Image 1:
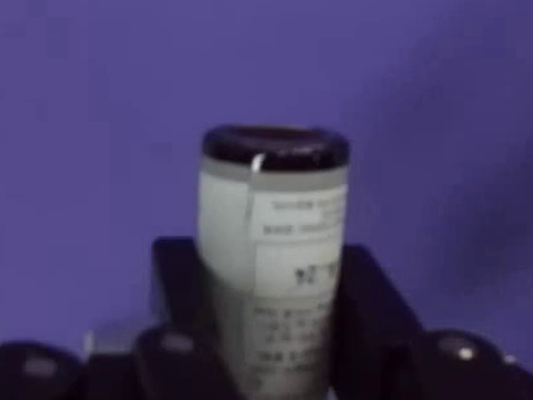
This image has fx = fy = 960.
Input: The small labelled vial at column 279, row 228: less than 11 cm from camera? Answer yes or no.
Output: no
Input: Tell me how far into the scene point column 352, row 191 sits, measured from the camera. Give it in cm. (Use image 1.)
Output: 26.0
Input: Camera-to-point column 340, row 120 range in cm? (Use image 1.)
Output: 25.2
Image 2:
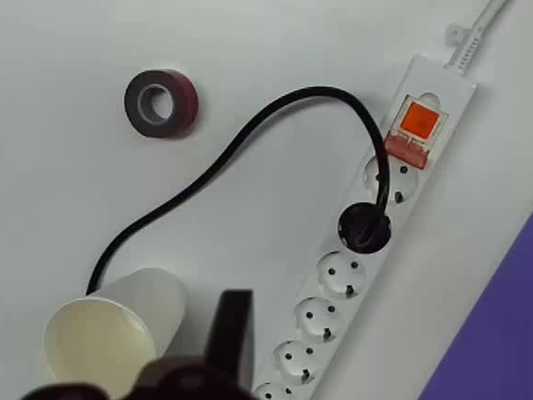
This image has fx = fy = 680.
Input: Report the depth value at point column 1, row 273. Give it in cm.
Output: 62.5
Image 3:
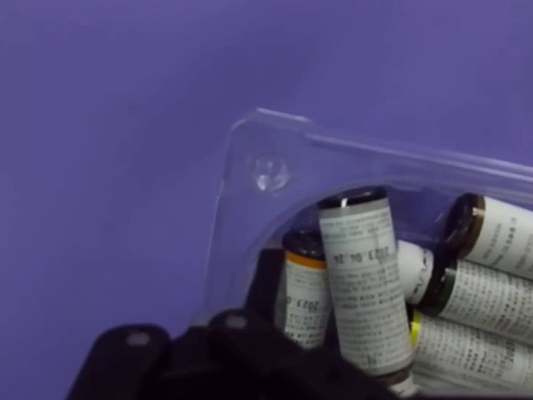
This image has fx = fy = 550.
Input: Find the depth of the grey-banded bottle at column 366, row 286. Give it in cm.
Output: 16.6
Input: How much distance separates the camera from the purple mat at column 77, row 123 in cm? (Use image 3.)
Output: 21.1
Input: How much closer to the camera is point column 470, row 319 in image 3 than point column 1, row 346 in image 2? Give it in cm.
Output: 46.2
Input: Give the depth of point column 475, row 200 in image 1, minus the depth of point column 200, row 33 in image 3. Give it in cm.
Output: 6.3
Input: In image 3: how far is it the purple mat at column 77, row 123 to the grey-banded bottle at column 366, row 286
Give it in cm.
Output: 12.1
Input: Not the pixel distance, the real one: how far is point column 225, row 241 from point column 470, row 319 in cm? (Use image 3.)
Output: 9.2
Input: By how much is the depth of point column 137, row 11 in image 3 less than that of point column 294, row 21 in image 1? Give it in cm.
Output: 4.3
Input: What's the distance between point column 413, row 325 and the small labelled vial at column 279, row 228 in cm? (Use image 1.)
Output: 2.4
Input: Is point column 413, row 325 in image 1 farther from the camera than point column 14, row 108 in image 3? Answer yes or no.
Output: no
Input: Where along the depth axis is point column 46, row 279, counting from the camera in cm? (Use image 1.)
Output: 27.1
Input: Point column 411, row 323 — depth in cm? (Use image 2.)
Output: 55.0
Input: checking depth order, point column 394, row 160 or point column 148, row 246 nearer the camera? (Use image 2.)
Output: point column 394, row 160
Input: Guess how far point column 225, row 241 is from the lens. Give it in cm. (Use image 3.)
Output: 15.4
